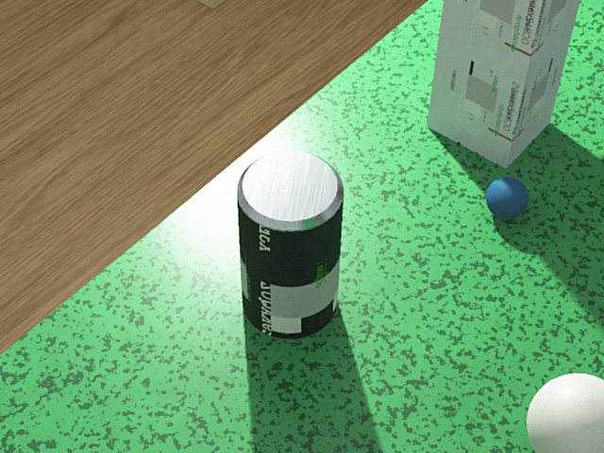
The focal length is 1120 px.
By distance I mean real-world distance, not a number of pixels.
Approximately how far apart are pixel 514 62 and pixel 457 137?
0.103 meters

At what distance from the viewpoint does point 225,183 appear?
85.1 centimetres

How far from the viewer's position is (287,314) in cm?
73.3

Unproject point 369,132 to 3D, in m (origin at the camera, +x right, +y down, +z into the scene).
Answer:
(0.053, -0.074, 0.888)

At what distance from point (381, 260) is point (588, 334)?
0.152 m

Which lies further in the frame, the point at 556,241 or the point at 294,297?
the point at 556,241

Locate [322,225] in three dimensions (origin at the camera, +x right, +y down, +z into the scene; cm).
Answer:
(1.2, -0.1, 67.3)

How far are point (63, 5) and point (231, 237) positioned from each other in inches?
62.92

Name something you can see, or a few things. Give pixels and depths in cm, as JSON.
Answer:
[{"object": "can", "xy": [290, 243], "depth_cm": 67.6}]

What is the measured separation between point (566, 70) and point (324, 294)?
0.341 meters

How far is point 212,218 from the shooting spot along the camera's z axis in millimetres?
829

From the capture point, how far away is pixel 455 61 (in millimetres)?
827

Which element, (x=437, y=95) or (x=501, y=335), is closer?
(x=501, y=335)

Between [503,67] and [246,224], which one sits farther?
[503,67]

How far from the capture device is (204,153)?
2.019 m

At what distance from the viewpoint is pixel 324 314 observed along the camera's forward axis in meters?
0.748

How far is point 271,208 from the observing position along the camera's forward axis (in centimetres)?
67.4

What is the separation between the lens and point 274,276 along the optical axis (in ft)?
2.310
